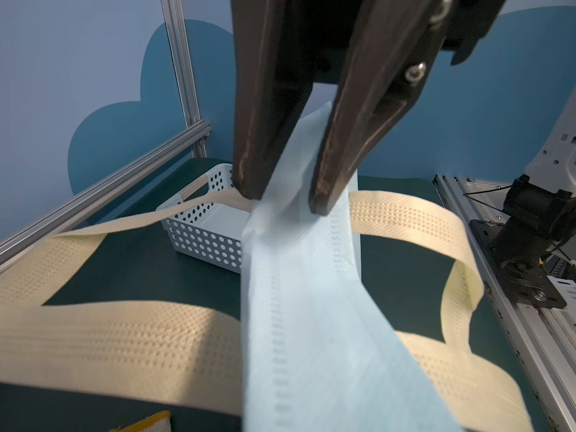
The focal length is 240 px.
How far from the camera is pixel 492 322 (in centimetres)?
34.8

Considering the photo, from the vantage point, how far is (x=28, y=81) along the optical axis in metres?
0.34

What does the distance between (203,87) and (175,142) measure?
178mm

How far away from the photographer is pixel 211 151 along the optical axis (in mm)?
774

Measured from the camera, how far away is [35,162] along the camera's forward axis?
363 mm

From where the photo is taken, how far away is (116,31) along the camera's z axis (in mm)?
468

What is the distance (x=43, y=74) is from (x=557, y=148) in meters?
0.74

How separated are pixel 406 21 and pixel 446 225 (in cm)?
8.5

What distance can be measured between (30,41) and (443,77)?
751 millimetres

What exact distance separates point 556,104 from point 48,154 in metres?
0.99

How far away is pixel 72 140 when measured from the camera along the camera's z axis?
41.4 cm

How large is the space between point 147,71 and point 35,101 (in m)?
0.25

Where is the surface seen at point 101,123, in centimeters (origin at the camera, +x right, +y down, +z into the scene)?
(-36.9, -17.0, 46.3)

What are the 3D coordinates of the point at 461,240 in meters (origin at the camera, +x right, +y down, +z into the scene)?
(0.084, 0.012, 0.122)

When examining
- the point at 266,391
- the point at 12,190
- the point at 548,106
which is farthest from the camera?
the point at 548,106

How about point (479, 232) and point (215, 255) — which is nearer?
point (215, 255)

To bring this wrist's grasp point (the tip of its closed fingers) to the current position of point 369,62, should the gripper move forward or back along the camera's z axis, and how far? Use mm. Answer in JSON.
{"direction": "back", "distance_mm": 28}

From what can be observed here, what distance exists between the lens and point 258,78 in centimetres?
7.1

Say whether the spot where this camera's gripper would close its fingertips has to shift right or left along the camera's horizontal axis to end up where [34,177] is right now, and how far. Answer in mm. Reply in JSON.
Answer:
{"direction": "left", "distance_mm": 400}

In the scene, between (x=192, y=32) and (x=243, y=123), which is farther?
(x=192, y=32)

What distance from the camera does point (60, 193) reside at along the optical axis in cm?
40.3

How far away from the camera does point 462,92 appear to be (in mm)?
581

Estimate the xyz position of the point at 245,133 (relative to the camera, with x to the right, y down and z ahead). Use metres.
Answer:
(-0.013, -0.023, 0.073)

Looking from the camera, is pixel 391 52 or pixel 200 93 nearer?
pixel 391 52

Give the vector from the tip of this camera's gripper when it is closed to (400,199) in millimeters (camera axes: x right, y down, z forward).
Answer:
(58, -63, 26)

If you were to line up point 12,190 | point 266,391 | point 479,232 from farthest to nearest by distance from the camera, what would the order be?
point 479,232 > point 12,190 > point 266,391

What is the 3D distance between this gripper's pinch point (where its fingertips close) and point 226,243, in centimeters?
27.2
